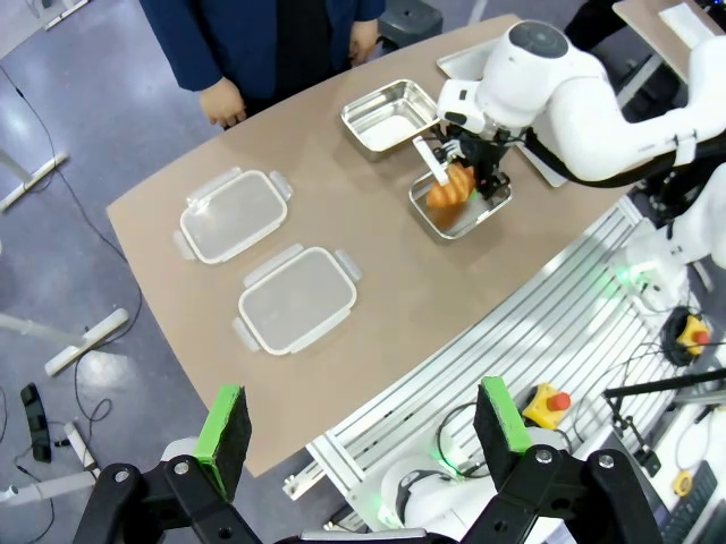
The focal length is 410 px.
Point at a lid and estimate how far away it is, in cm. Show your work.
Pixel: (238, 209)
Endpoints: (187, 241), (284, 180)
Apparent span = √((284 − 187)² + (241 − 180)²) = 115 px
True span ≈ 21.3 cm
Distance from the camera = focal length × true span / apparent span = 410 × 21.3 / 115 = 75.9 cm
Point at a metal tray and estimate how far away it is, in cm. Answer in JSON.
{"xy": [383, 119], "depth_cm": 82.6}
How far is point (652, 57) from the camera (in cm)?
132.1
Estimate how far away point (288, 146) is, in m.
0.785
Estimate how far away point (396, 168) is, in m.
0.791
